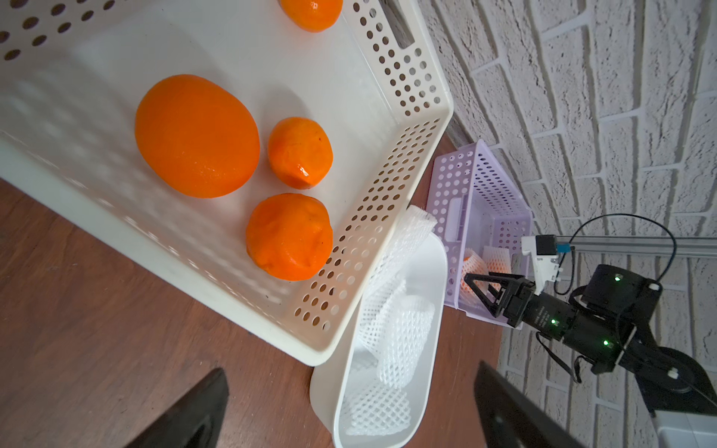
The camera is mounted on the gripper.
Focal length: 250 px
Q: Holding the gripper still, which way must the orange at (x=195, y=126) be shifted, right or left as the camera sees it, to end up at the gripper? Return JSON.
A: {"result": "right"}
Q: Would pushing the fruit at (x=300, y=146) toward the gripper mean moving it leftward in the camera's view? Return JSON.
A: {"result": "no"}
